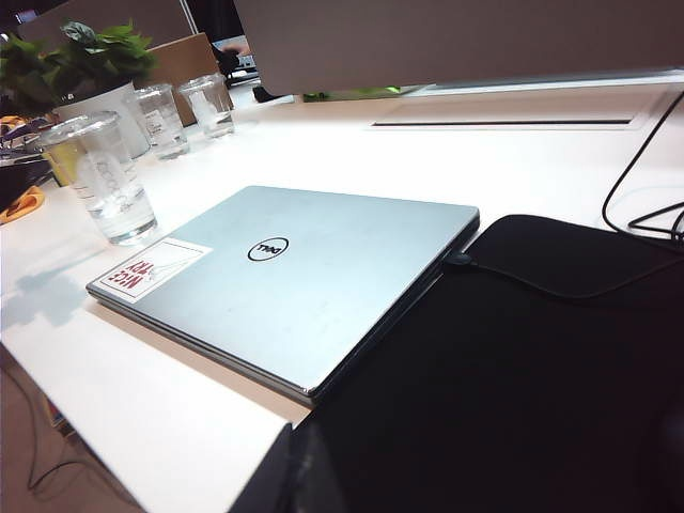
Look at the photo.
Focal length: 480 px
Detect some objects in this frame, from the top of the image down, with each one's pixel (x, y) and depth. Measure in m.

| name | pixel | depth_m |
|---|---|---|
| computer monitor | [297, 46] | 0.952 |
| brown cardboard box | [180, 61] | 1.024 |
| green potted plant | [92, 71] | 0.907 |
| clear plastic cup | [207, 96] | 0.919 |
| clear plastic cup | [153, 108] | 0.860 |
| clear plastic cup | [89, 152] | 0.549 |
| black cable | [459, 260] | 0.371 |
| silver laptop | [284, 289] | 0.386 |
| black mouse pad | [494, 392] | 0.266 |
| black cable | [32, 484] | 1.346 |

